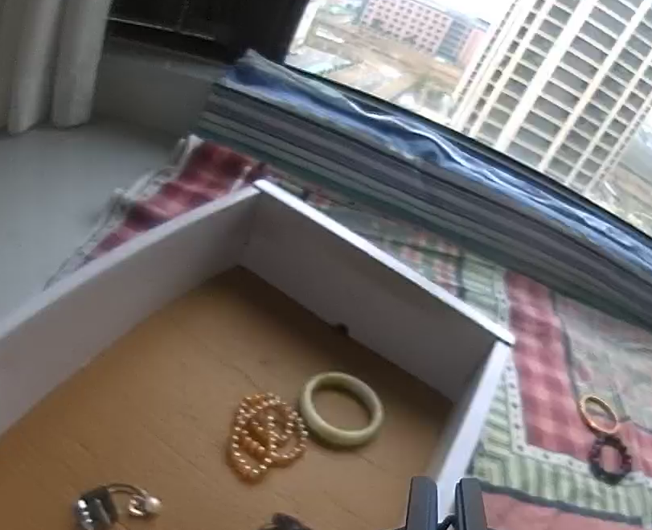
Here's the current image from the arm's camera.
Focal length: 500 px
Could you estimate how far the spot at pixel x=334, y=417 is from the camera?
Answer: About 436 mm from the camera.
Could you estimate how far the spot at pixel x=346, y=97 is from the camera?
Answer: About 785 mm from the camera.
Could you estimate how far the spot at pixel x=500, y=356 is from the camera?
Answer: About 426 mm from the camera.
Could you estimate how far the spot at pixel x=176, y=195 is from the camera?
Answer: About 647 mm from the camera.
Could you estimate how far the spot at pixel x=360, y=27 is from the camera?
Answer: About 819 mm from the camera.
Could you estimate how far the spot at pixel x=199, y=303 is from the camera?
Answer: About 501 mm from the camera.
